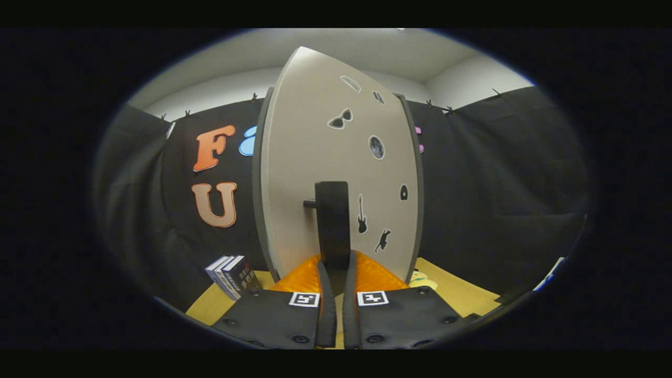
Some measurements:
Measured from the camera, the spot at pixel x=284, y=285 is 0.083 m away.
Between the spot at pixel x=376, y=306 and the spot at pixel x=201, y=158, the one closer to the camera is the spot at pixel x=376, y=306.
Comparing the spot at pixel x=470, y=219 and the spot at pixel x=232, y=258, the smaller distance from the camera belongs to the spot at pixel x=232, y=258.
The spot at pixel x=243, y=199 is at a depth of 0.771 m.
